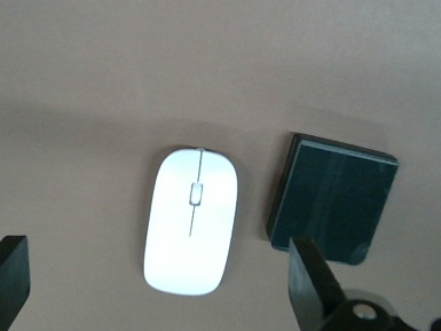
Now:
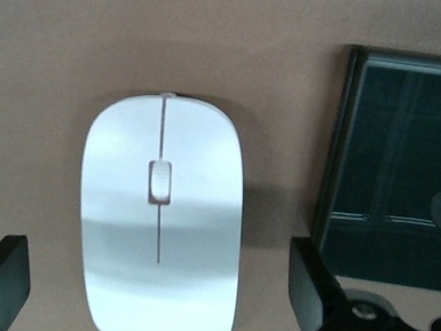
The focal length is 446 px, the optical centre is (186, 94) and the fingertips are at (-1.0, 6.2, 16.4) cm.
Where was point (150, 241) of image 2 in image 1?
[187, 225]
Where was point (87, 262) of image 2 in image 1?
[150, 235]
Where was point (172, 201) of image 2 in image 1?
[201, 204]
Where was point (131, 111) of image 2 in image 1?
[184, 156]
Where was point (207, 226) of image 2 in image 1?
[217, 219]
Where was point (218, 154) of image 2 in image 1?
[226, 181]
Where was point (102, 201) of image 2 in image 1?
[164, 201]
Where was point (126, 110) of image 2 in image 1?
[182, 155]
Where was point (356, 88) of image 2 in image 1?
[294, 155]
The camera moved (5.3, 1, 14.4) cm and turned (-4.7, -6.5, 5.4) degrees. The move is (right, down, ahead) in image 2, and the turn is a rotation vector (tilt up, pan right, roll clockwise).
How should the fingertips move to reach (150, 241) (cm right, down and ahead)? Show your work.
Same point in image 1: (187, 225)
Lens distortion: small
Without the rotation = (187, 225) rotated by (4.7, 6.5, -5.4) degrees = (248, 184)
Shift in x = 248 − 150 = 98 px
Pixels from centre = 248 − 186 = 62 px
Depth = (focal length × move right − pixels from centre × move ahead) / shift = (446 × 5.3 − 62 × 14.4) / 98 = (2363.8 − 892.8) / 98 = 1471 / 98 = 15.0 cm
Right of the camera = (x − centre x) × depth / focal length = (150 − 186) × 15.0 / 446 = -1.2 cm
Down from the camera = (y − centre y) × depth / focal length = (241 − 94) × 15.0 / 446 = 4.9 cm
Offset = (right, down, depth) − fingertips = (-1.2, 4.9, 15.0) − (-1.0, 6.2, 16.4) = (-0.2, -1.3, -1.4) cm
Would closing now pinch that exact spot? maybe
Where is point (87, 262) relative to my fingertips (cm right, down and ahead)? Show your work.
Same point in image 1: (150, 235)
Lens distortion: small
Without the rotation = (150, 235) rotated by (4.7, 6.5, -5.4) degrees = (212, 196)
Shift in x = 212 − 87 = 125 px
Pixels from centre = 212 − 186 = 26 px
Depth = (focal length × move right − pixels from centre × move ahead) / shift = (446 × 5.3 − 26 × 14.4) / 125 = (2363.8 − 374.4) / 125 = 1989.4 / 125 = 15.9 cm
Right of the camera = (x − centre x) × depth / focal length = (87 − 186) × 15.9 / 446 = -3.5 cm
Down from the camera = (y − centre y) × depth / focal length = (262 − 94) × 15.9 / 446 = 6.0 cm
Offset = (right, down, depth) − fingertips = (-3.5, 6.0, 15.9) − (-1.0, 6.2, 16.4) = (-2.5, -0.2, -0.5) cm
Would closing now pinch that exact spot? maybe
